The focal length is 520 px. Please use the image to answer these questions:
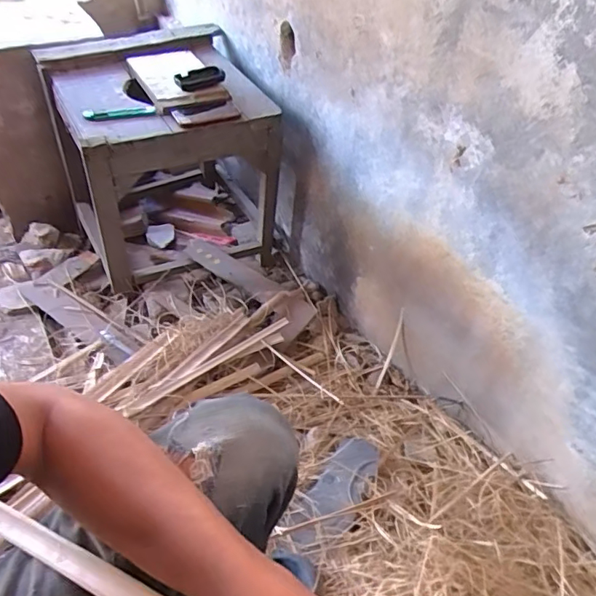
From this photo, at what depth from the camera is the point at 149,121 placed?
1089mm

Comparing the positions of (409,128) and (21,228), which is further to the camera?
(21,228)

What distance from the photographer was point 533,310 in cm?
80.3

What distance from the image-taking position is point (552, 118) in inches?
26.65

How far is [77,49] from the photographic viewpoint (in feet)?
4.311

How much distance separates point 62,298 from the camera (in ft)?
4.085

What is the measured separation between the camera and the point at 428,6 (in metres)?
0.776

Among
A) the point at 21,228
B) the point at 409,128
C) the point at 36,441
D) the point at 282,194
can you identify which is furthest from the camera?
the point at 21,228

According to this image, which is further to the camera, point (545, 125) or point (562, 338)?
point (562, 338)

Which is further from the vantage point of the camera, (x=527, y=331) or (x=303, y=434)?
(x=303, y=434)

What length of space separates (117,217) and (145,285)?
9.23 inches

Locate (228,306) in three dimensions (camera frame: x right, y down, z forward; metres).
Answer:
(-0.167, 0.020, 1.245)

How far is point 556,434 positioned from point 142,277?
3.234 feet

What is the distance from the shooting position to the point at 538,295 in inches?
30.76

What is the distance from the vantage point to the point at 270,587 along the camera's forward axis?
0.995ft

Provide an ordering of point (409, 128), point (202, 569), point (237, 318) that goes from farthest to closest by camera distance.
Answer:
point (237, 318), point (409, 128), point (202, 569)

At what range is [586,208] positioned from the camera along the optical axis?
67.1cm

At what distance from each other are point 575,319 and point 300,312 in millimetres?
631

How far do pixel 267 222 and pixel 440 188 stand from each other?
59.3 cm

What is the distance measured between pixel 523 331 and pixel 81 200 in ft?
3.894

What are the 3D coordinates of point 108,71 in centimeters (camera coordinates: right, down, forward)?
(-45.9, -54.5, 126.9)

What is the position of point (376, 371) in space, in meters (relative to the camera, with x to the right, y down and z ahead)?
(0.173, 0.163, 1.159)

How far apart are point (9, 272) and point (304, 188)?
2.607 feet
